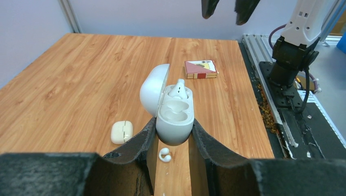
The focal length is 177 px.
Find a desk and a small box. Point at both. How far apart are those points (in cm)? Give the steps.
Desk: at (81, 81), depth ≈ 51.5 cm
Small box: at (200, 69), depth ≈ 52.7 cm
Gap in the image plane ≈ 35.3 cm
Depth gap = 52.7 - 51.5 = 1.2 cm
Total distance = √(gap in the image plane² + depth gap²) = √(35.3² + 1.2²) = 35.3 cm
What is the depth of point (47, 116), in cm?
42.3
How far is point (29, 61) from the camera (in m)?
0.57
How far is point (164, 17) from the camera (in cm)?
71.3
